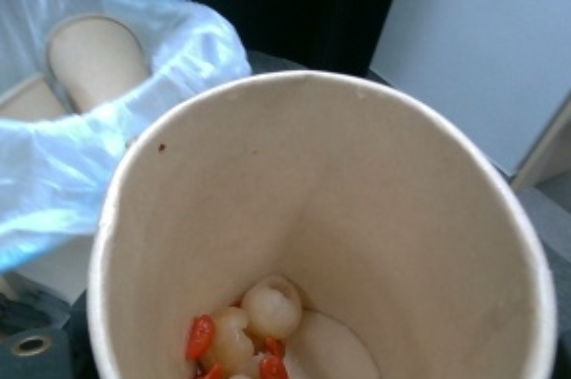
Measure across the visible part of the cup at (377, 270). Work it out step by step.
True size ≈ 7.3 cm
Opposite edges: (90, 270), (548, 270)
Size in the image = 548 − 90 = 458 px
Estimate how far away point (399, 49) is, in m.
1.68
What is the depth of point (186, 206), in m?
0.10
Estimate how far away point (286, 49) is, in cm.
168.4
